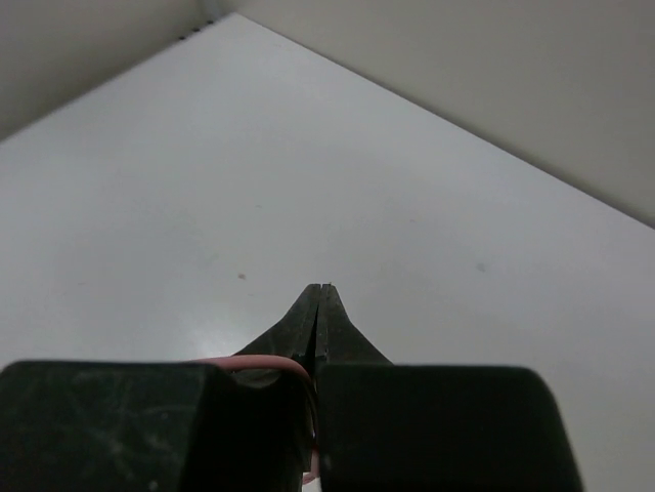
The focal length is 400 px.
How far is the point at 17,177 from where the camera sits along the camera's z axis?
490mm

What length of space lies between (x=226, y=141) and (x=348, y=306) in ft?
0.877

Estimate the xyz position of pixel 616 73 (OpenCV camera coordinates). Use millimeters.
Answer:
(228, -138, 322)

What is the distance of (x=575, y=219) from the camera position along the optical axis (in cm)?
39.4

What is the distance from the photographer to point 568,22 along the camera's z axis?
12.75 inches

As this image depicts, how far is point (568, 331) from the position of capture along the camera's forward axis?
0.335 metres

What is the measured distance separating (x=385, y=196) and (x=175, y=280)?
0.754 ft

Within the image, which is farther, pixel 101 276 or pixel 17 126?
pixel 17 126

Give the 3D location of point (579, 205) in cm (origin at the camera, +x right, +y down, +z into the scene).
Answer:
(24.6, -3.8, 40.2)

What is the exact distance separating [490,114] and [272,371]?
0.442 meters

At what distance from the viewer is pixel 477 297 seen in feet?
1.175

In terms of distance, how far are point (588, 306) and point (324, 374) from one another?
0.384 meters

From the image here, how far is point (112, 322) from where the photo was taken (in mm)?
374

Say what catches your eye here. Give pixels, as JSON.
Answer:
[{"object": "thin pink cable", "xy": [268, 361]}]

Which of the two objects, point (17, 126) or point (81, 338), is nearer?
point (81, 338)

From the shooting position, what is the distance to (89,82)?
62.0cm

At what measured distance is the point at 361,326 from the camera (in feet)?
1.157

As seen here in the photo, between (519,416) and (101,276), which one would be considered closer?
(519,416)
